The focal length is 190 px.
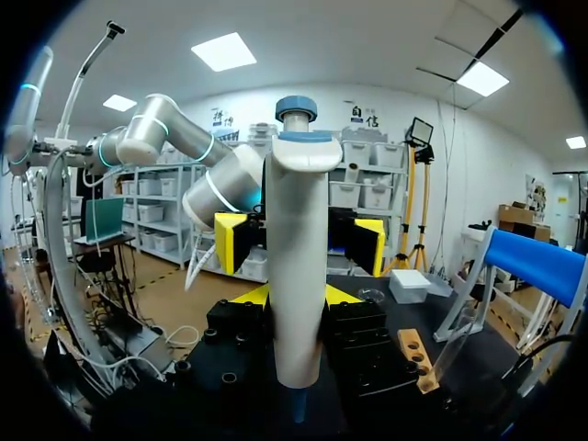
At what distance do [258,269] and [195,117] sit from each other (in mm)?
2601

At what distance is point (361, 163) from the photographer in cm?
178.3

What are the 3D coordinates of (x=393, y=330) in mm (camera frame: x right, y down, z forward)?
(227, 274, 361)

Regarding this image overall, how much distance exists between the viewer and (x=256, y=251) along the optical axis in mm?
2289

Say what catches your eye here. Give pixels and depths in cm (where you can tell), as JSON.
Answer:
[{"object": "rack", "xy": [413, 353], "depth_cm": 19.3}, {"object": "clear test tube", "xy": [450, 347]}, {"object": "pipette", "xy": [296, 277]}]

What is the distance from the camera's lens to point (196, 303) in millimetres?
1533

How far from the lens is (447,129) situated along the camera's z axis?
193.6 cm

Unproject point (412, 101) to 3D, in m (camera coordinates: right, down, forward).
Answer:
(1.575, -1.573, 2.003)

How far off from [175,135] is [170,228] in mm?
2345

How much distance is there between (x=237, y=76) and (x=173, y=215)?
7.712 feet

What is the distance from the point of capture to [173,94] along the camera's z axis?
2190 mm

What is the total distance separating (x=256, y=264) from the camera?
1.961 metres

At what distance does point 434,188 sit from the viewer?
2073mm

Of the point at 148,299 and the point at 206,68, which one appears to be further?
the point at 206,68

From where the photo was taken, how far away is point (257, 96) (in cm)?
236.7

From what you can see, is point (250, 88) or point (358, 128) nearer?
point (358, 128)

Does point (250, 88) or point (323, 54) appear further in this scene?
point (250, 88)

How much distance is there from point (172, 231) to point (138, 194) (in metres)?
1.070
